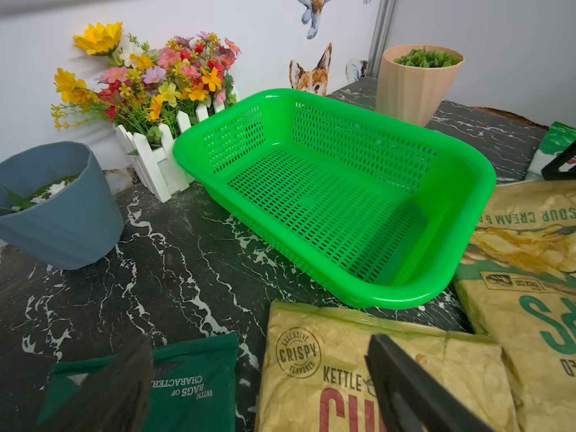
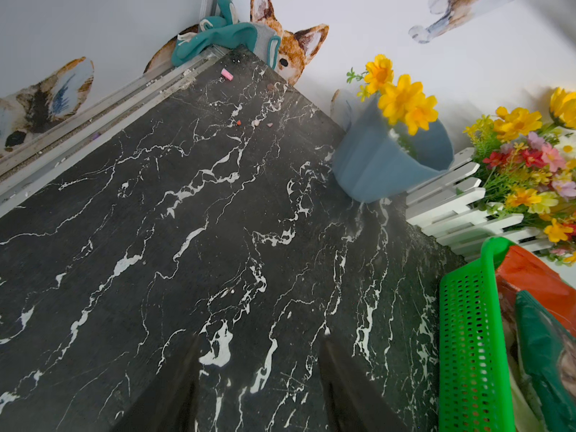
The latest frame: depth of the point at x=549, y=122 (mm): 378
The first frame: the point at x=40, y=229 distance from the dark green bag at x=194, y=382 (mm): 229
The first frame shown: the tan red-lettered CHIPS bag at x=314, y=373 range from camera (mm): 237
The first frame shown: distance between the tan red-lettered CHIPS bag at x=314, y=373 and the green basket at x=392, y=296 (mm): 105
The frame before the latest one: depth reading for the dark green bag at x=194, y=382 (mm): 223
